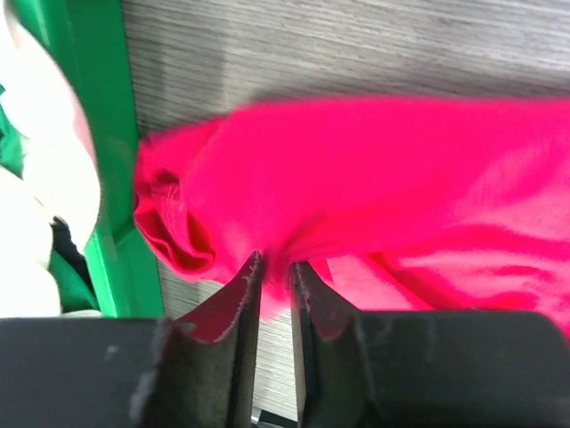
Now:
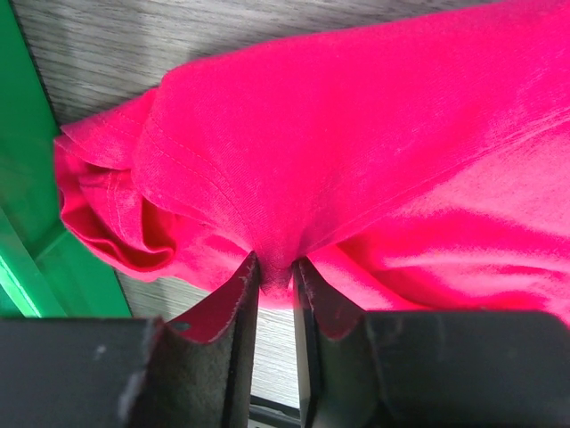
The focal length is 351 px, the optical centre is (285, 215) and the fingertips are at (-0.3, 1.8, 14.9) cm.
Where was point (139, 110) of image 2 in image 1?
[204, 135]
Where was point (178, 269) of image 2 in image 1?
[217, 274]
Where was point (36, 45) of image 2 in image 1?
[137, 82]
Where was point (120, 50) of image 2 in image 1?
[202, 87]
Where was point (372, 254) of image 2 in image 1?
[390, 254]
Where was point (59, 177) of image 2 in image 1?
[136, 184]
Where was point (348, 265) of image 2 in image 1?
[371, 264]
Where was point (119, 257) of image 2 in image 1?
[170, 257]
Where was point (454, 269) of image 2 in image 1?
[458, 271]
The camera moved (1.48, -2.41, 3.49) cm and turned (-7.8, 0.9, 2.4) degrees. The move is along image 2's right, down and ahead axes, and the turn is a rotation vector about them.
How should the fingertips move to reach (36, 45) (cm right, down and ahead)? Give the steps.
Same point in image 1: (137, 82)
Lens distortion: small
With the camera's turn undone = (137, 82) rotated by (7.8, -0.9, -2.4) degrees = (114, 30)
Disparity in x = 114 - 36 = 78 px
Pixels from centre = 114 - 285 = -171 px
Depth = (focal length * move right - pixels from centre * move ahead) / disparity = (351 * 1.48 - (-171) * 3.49) / 78 = (519.48 - (-596.79)) / 78 = 1116.27 / 78 = 14.3 cm
Right of the camera: about -10.3 cm
Down from the camera: about -7.1 cm
From the fingertips = (right, down, depth) - fingertips = (-10.3, -7.1, 14.3) - (-0.3, 1.8, 14.9) = (-10.0, -8.9, -0.6) cm
Between the fingers? no
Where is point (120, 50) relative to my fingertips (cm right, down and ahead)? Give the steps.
Same point in image 1: (202, 87)
Lens distortion: small
With the camera's turn undone = (202, 87) rotated by (7.8, -0.9, -2.4) degrees = (184, 33)
Disparity in x = 184 - 120 = 64 px
Pixels from centre = 184 - 285 = -101 px
Depth = (focal length * move right - pixels from centre * move ahead) / disparity = (351 * 1.48 - (-101) * 3.49) / 64 = (519.48 - (-352.49)) / 64 = 871.97 / 64 = 13.6 cm
Right of the camera: about -6.5 cm
Down from the camera: about -6.5 cm
From the fingertips = (right, down, depth) - fingertips = (-6.5, -6.5, 13.6) - (-0.3, 1.8, 14.9) = (-6.2, -8.3, -1.3) cm
Between the fingers? no
